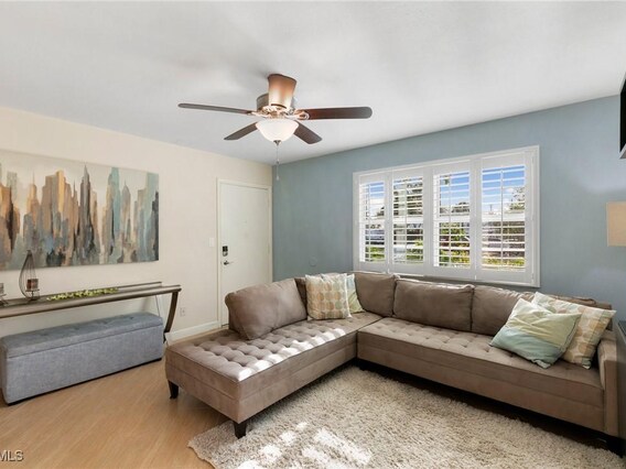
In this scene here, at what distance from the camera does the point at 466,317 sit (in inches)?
115

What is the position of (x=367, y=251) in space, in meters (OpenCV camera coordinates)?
(0.70, 0.22, 4.13)

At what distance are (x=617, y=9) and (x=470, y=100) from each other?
1.10m

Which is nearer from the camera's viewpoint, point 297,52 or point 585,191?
point 297,52

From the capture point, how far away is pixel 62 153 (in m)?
2.93

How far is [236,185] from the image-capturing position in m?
4.57

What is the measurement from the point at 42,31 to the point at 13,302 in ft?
7.03

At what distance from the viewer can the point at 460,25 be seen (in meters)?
1.74

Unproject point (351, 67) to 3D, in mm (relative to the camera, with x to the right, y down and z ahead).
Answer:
(251, -1117, 2120)

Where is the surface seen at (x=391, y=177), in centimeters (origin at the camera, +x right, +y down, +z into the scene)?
(96, -70, 392)

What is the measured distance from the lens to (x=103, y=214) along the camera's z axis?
3216 millimetres

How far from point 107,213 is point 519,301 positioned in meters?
3.97

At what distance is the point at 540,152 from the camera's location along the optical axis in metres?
2.98

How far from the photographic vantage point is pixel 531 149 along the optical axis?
3014 millimetres

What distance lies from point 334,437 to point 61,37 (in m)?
2.87

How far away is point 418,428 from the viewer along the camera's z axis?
2.11 meters

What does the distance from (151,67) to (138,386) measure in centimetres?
256

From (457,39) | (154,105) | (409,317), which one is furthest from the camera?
(409,317)

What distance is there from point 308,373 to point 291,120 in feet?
6.20

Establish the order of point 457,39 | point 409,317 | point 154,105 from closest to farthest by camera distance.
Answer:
point 457,39 → point 154,105 → point 409,317

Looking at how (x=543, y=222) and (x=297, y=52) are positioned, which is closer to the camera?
(x=297, y=52)

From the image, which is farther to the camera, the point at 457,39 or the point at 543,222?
the point at 543,222

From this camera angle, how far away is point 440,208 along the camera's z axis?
356 cm
